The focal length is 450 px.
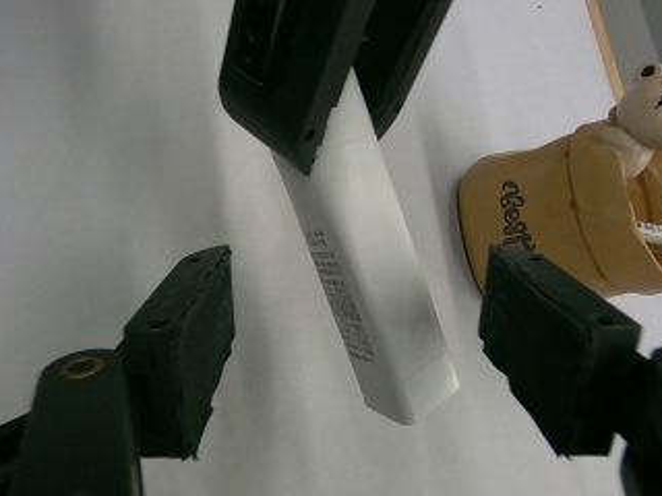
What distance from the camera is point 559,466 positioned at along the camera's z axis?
0.228m

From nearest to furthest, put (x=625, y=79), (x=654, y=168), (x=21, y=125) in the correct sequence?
(x=21, y=125)
(x=654, y=168)
(x=625, y=79)

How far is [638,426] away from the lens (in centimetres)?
6.2

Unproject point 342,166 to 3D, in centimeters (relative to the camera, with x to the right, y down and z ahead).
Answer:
(0.2, -1.7, 9.6)

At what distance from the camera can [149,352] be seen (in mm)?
63

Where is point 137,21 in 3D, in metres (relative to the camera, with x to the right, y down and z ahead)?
(-0.069, -0.081, 0.158)

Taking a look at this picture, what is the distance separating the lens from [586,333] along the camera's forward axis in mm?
65

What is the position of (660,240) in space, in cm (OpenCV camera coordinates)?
(13.9, -0.3, 19.1)

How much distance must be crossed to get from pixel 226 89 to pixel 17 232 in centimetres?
7.7

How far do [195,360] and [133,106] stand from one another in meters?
0.111

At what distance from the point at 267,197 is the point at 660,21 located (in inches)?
61.24

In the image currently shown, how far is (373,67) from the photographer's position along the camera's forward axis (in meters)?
0.103

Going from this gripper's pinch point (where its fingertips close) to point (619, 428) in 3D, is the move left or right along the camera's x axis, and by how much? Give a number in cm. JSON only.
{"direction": "right", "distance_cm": 3.6}

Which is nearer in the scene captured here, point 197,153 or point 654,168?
point 197,153

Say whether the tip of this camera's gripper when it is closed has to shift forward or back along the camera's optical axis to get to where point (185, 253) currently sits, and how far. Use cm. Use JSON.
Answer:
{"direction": "forward", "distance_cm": 3.3}

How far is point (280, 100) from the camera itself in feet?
0.269

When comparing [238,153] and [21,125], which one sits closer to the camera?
[21,125]

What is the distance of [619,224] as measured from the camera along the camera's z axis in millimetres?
169

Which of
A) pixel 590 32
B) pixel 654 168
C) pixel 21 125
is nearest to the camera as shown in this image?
pixel 21 125

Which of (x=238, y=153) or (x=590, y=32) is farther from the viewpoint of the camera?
(x=590, y=32)

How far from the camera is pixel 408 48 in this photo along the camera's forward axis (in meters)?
0.097

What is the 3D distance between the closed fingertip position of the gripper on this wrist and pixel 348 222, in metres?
0.019

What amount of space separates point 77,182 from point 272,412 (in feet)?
0.310

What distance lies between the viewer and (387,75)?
102 mm

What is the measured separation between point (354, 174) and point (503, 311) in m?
0.041

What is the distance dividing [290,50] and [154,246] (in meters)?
0.087

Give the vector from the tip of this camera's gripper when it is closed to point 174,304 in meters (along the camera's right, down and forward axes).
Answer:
(-0.031, 0.003, -0.042)
